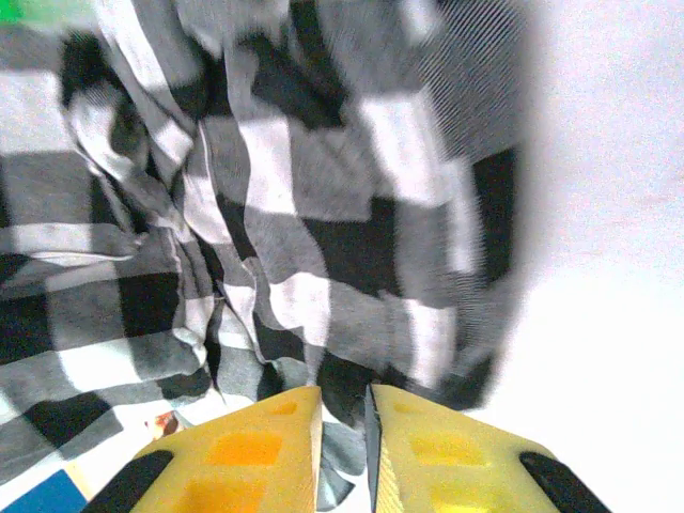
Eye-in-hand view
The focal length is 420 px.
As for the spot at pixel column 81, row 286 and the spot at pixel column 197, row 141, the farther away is the spot at pixel column 81, row 286.
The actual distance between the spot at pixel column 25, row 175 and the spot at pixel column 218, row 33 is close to 13.5 cm.
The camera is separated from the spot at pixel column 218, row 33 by 16.9 cm.
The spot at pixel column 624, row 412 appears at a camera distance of 14.0 cm.
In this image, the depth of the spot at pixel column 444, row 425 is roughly 7.1 cm.
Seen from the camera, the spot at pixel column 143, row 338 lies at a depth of 26.1 cm.
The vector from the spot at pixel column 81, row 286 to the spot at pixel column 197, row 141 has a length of 11.7 cm.
